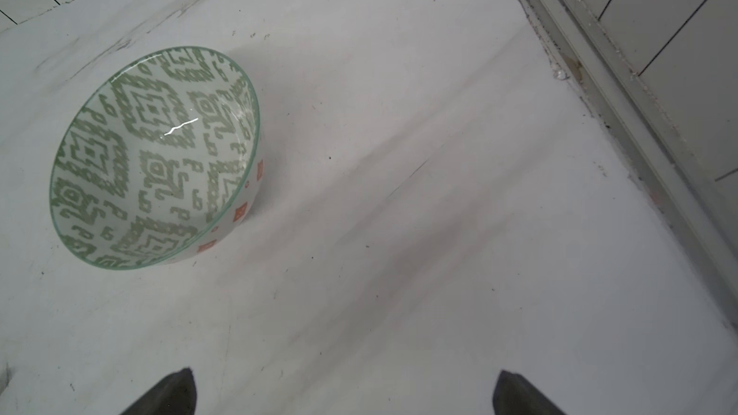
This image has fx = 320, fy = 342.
**Question:** What's the offset between my fingertips and the green-patterned bowl at [156, 170], per axis of my own frame?
A) right: 0.125 m, up: 0.018 m, forward: 0.131 m
B) left: 0.125 m, up: 0.018 m, forward: 0.131 m
**Answer:** B)

